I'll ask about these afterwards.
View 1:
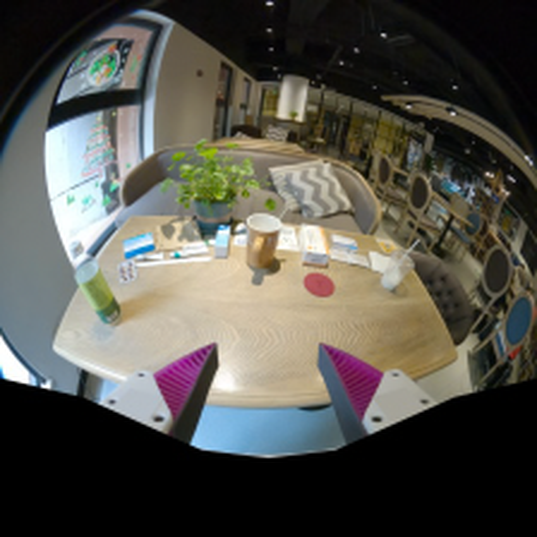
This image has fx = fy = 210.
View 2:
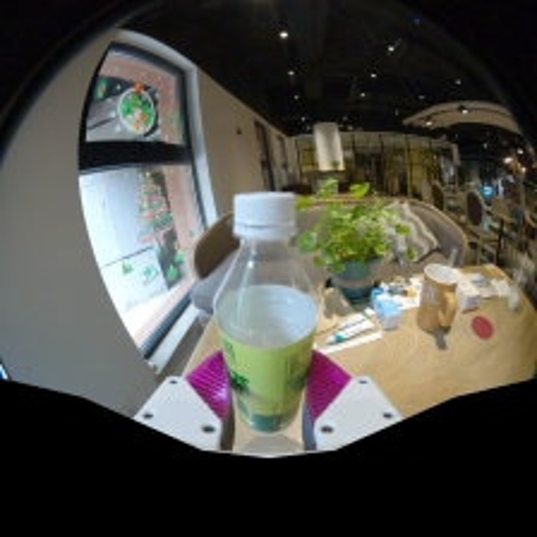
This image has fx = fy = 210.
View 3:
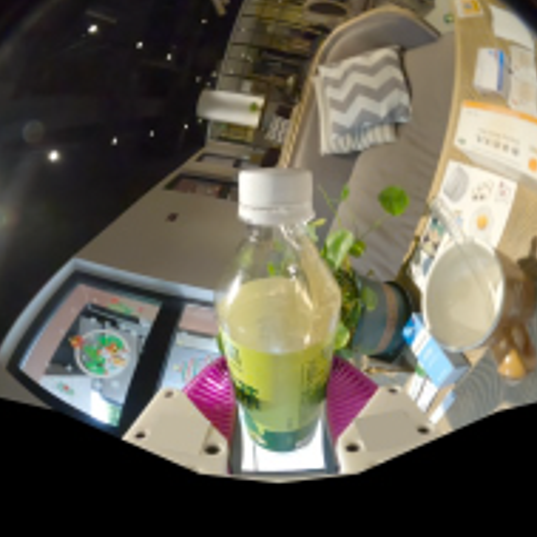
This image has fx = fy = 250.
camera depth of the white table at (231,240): 250.7 centimetres
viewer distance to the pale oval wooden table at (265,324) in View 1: 44.7 centimetres
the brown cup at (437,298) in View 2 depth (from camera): 31.1 centimetres
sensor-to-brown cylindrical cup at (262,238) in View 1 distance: 50.2 centimetres
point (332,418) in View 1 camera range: 87.3 centimetres
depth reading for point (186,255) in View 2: 146.9 centimetres
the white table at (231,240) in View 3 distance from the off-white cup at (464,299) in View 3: 243.4 centimetres
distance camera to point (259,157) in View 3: 537.9 centimetres
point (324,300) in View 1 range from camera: 52.5 centimetres
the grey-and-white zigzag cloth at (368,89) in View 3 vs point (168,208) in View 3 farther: point (168,208) in View 3
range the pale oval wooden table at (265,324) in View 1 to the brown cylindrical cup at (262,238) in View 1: 20.3 centimetres
